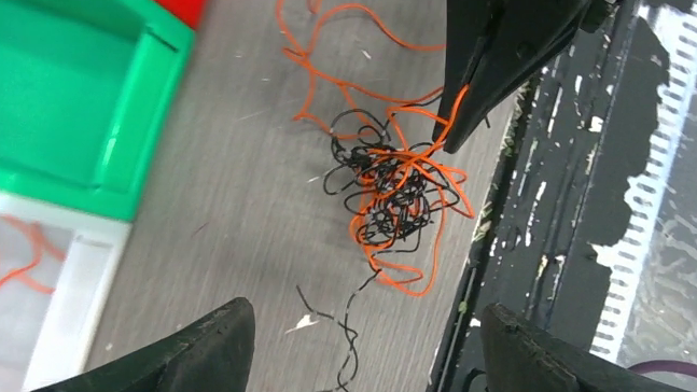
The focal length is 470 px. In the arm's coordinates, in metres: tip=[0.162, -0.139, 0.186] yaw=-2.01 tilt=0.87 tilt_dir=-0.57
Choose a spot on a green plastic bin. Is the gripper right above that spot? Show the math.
Green plastic bin: pixel (52, 67)
Spot straight below the gripper: (329, 275)
Offset right in the picture ~ -0.173 m
Offset up in the picture ~ 0.132 m
Picture right, in the arm's axes = (cos(yaw), sin(yaw)) = (cos(-2.01), sin(-2.01)) = (-0.425, -0.905)
Picture up, in the arm's axes = (-sin(yaw), cos(yaw)) = (0.905, -0.425)
Move = offset right * picture right + offset up * picture up = -0.173 * (-0.425, -0.905) + 0.132 * (0.905, -0.425) = (0.193, 0.100) m
New position = tip + move = (0.162, -0.139) + (0.193, 0.100) = (0.355, -0.039) m
Length of the move = sqrt(0.193**2 + 0.100**2) = 0.217 m
Lined up (within 0.02 m)? 0.217 >= 0.02, so no
